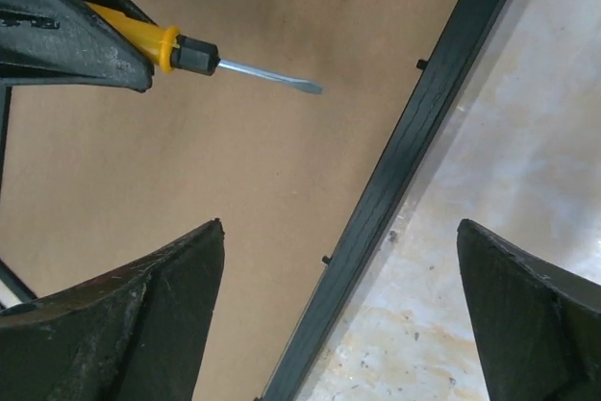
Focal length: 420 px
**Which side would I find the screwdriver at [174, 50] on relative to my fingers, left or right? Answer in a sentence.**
To line up with the screwdriver at [174, 50], the gripper must shift left.

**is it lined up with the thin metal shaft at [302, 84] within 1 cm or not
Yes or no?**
no

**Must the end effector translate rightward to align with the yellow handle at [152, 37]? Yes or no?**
no

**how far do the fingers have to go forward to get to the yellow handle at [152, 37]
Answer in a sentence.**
Along the gripper's pointing direction, the yellow handle at [152, 37] lies ahead of the fingertips by 0.066 m.

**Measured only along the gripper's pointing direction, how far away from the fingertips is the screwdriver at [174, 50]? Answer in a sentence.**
The forward distance from the fingertips along the gripper's axis to the screwdriver at [174, 50] is 0.064 m.

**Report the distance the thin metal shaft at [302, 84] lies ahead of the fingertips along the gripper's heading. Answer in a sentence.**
The axial distance from the jaws to the thin metal shaft at [302, 84] is 0.089 m.

